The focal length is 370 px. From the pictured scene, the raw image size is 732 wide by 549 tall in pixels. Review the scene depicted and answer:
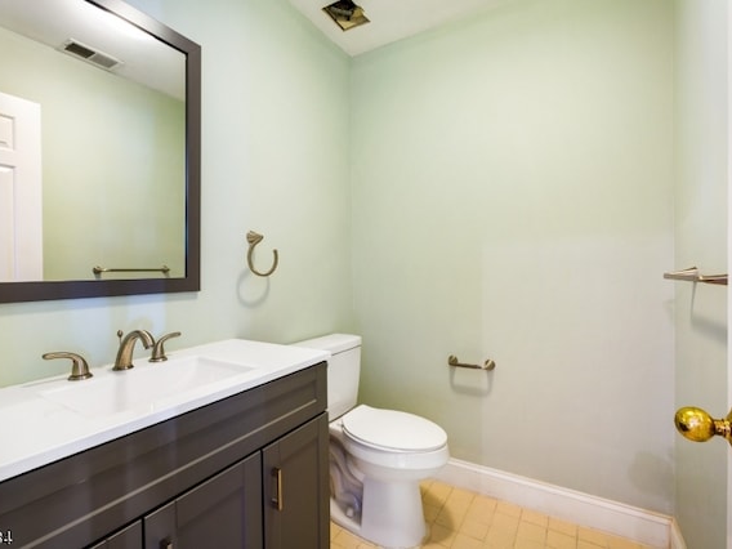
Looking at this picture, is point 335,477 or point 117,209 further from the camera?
point 335,477

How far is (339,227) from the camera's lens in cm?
217

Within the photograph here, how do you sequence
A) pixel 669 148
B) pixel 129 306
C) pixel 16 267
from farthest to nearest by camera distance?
pixel 669 148
pixel 129 306
pixel 16 267

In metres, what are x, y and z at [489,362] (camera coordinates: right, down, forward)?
(0.61, 0.44, 1.86)

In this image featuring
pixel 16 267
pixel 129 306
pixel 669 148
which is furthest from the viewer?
pixel 669 148

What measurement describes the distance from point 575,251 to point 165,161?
1738 mm

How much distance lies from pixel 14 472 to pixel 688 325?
6.08 ft

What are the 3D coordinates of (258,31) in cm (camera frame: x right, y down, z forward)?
(-48, -108, 162)

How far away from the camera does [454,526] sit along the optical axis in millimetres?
1666

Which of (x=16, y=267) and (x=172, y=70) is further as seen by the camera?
(x=172, y=70)

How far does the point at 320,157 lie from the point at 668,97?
155 centimetres

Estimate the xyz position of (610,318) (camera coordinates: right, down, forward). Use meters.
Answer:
(1.06, 0.19, 1.64)

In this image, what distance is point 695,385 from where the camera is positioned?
4.10 ft

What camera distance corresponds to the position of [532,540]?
1591mm

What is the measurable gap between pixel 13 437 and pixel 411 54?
2.25 m

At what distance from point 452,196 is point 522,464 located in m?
1.38

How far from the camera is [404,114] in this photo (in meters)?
2.08

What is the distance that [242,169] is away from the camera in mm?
1554

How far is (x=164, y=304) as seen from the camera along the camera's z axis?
1.27 m

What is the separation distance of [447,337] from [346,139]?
1.31 meters

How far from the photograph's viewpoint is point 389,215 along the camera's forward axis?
7.01 feet

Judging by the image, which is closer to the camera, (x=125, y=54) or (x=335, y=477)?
(x=125, y=54)

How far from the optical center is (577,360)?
5.58 ft
